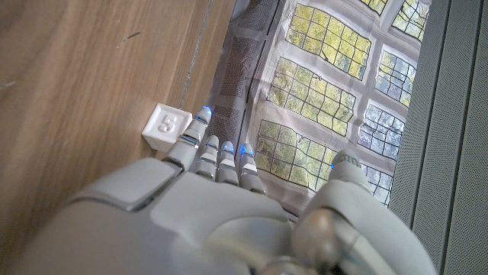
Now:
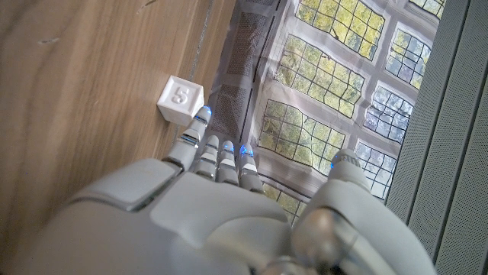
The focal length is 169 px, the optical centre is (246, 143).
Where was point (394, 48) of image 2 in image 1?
[382, 68]
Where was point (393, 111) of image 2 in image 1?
[386, 128]
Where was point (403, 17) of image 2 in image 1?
[388, 40]
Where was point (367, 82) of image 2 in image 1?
[359, 100]
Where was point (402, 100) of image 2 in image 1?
[394, 117]
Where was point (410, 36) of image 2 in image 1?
[396, 57]
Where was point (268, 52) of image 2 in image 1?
[261, 74]
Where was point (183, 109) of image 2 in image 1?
[170, 138]
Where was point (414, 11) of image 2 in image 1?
[397, 35]
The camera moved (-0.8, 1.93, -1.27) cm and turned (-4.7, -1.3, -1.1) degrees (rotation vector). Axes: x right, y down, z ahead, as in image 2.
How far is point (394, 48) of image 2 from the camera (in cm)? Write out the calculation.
Match in image 1: (382, 68)
Lens distortion: small, but non-square pixels can throw off triangulation
Depth by eye ~ 67.6 cm
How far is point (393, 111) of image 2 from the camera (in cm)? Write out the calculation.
Match in image 1: (386, 128)
Lens distortion: small
With the camera's turn undone = (386, 128) rotated by (4.7, 1.3, 1.1) degrees = (394, 116)
Disparity in y = 116 - 111 = 5 px, too small to triangulate
Depth by eye ~ 69.7 cm
